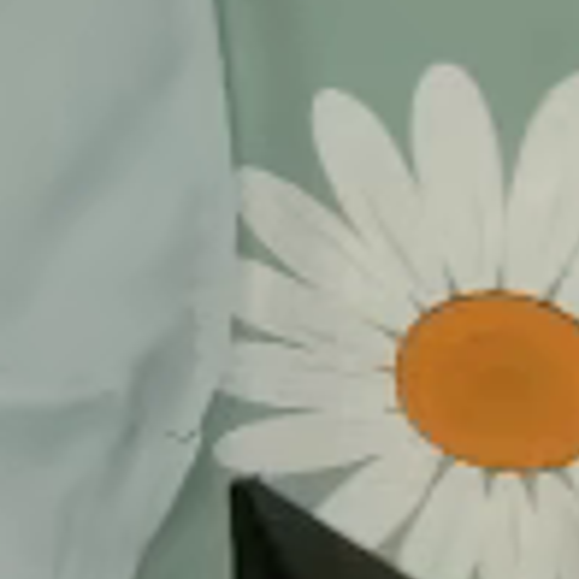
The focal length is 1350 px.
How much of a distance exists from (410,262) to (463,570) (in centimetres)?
7.3

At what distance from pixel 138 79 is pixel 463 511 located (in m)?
0.109

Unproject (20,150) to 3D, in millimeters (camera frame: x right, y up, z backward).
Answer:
(-53, 28, -267)

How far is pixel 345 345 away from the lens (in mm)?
271

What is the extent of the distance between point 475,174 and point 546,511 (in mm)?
72

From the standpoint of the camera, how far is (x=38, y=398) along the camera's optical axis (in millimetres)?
299

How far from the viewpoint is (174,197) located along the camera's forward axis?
0.263 m

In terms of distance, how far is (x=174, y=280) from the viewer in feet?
0.898

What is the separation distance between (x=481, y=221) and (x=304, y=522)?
0.087 metres

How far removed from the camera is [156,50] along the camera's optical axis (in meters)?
0.249

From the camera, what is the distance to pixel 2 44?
25.6 cm

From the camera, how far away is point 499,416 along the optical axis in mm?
269

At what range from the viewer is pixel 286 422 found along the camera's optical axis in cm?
28.3

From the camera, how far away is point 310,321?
0.270 meters

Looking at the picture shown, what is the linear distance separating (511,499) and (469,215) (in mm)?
62

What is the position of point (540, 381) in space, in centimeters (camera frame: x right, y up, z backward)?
(4.6, -1.7, -26.3)

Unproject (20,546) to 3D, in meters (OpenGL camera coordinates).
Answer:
(-0.064, -0.062, -0.320)

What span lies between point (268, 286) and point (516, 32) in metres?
0.069
